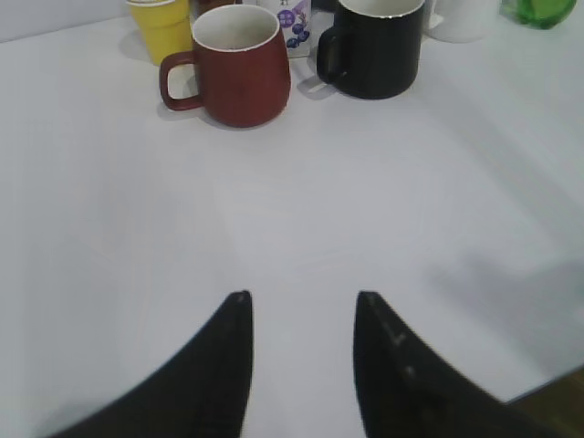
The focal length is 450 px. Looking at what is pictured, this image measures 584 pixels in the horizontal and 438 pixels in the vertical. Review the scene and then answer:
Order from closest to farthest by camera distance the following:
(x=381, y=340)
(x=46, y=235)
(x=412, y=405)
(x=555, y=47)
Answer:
(x=412, y=405) < (x=381, y=340) < (x=46, y=235) < (x=555, y=47)

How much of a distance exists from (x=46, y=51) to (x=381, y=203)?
437 millimetres

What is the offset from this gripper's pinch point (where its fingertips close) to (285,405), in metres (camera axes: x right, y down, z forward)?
(-0.007, 0.086, 0.151)

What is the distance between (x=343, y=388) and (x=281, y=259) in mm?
101

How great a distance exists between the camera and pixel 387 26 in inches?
15.55

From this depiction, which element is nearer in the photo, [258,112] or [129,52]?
[258,112]

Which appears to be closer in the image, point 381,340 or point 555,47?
point 381,340

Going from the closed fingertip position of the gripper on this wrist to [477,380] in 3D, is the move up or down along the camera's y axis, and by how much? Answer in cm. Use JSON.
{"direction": "down", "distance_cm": 7.2}

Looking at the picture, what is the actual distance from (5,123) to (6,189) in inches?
3.80

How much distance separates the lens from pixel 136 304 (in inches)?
12.53

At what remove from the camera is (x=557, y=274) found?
0.320 m

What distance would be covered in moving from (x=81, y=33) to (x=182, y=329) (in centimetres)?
43.1

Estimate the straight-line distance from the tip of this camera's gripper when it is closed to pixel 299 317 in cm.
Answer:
19.2

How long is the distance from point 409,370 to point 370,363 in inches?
0.74

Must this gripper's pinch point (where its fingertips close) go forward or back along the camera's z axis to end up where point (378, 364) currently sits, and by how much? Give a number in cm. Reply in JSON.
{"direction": "back", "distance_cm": 2.8}

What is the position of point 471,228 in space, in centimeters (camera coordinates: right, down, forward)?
(13.8, 1.9, 34.7)

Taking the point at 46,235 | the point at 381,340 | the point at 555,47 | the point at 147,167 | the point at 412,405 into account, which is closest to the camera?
the point at 412,405

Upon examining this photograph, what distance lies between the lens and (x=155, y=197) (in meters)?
0.381

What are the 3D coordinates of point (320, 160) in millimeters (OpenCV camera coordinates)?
(26, -39, 401)

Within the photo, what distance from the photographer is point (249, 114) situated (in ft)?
1.347

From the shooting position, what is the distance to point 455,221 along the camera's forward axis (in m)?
0.352

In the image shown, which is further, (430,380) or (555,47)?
(555,47)

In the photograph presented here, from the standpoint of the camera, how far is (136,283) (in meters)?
0.329

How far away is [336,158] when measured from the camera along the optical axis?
1.318 ft

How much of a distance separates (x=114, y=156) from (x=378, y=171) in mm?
240

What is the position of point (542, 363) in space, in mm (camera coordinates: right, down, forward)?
(155, 99, 281)

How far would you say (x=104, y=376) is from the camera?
0.942ft
